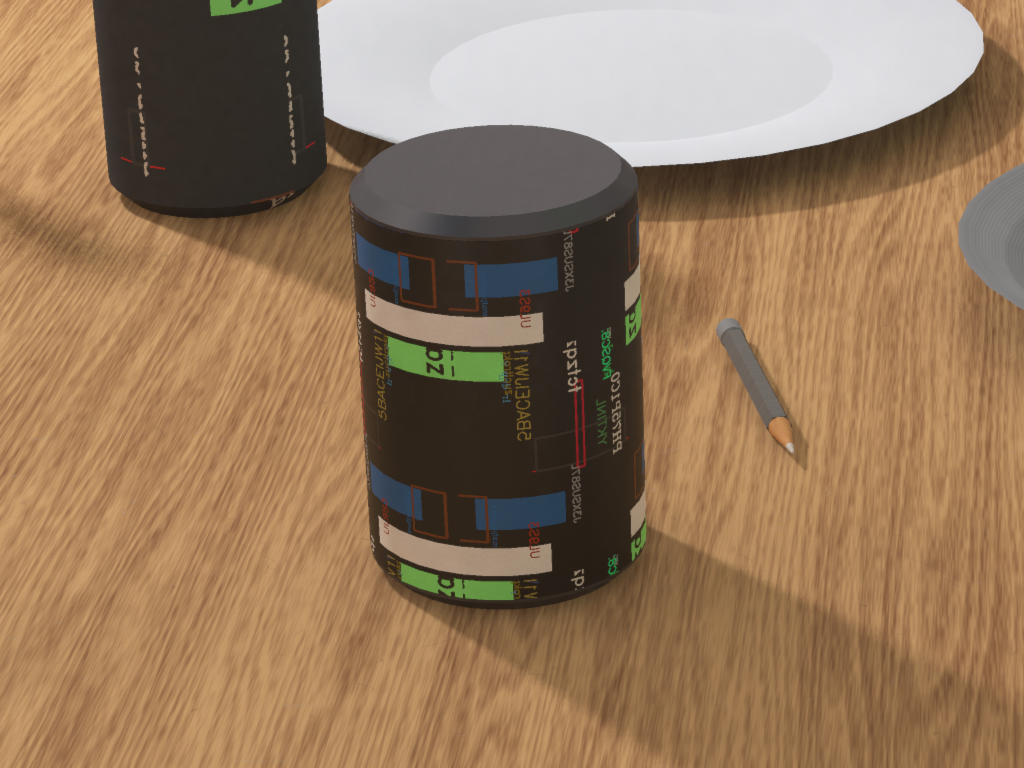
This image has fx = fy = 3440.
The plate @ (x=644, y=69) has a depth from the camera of 1.268 meters.
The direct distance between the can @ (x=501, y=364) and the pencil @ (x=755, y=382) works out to 0.159 meters.
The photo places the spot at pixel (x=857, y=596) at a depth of 0.895 meters.
